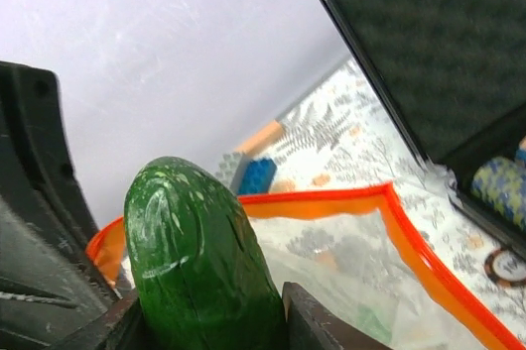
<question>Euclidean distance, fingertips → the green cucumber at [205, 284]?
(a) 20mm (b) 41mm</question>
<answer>(b)</answer>
